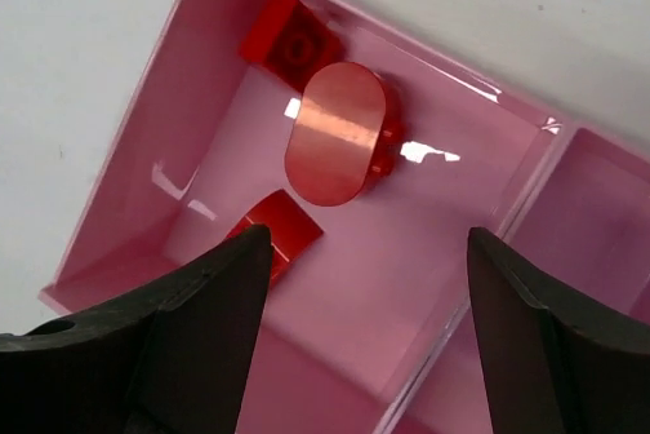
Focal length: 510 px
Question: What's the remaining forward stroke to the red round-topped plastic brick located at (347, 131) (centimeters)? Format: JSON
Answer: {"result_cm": 7.0}

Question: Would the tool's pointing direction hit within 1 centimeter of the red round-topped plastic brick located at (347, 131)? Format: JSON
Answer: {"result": false}

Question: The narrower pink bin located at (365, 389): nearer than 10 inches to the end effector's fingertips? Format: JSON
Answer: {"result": true}

